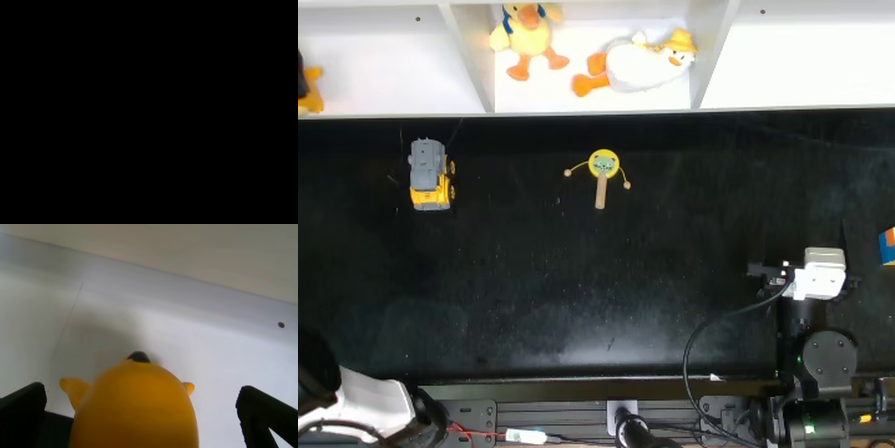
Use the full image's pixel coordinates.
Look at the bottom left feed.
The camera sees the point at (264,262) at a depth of 226 mm.
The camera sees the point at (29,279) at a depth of 236 mm.
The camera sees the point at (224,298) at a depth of 264 mm.
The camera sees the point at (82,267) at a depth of 253 mm.
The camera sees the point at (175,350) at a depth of 227 mm.
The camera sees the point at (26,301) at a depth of 224 mm.
